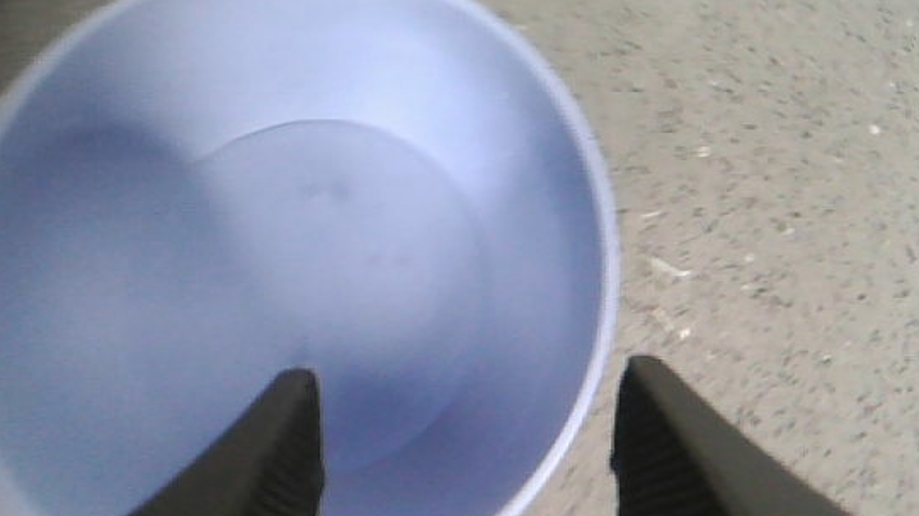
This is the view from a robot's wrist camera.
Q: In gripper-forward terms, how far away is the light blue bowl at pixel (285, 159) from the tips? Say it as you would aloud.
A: six inches
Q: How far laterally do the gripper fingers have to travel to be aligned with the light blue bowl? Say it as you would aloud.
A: left: two inches
